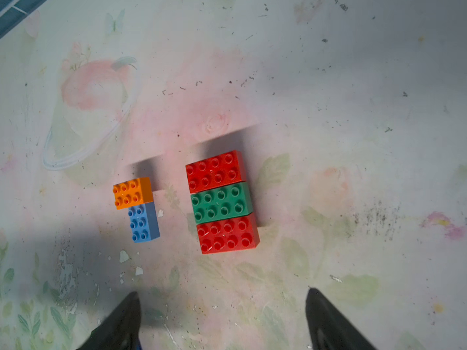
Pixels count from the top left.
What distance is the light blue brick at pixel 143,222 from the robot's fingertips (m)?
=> 0.232 m
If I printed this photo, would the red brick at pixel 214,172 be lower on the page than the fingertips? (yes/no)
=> No
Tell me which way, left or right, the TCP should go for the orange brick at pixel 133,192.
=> Left
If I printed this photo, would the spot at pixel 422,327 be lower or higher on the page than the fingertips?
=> Lower
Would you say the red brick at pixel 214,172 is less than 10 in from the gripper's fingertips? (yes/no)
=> Yes
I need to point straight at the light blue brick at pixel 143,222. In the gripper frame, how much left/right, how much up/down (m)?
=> Left: 0.103 m, down: 0.105 m
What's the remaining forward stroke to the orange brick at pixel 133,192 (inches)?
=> 7.4 in
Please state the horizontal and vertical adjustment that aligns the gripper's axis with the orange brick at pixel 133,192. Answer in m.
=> Left: 0.113 m, down: 0.066 m
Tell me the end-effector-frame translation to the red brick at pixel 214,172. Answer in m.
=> Left: 0.005 m, down: 0.021 m, forward: 0.157 m
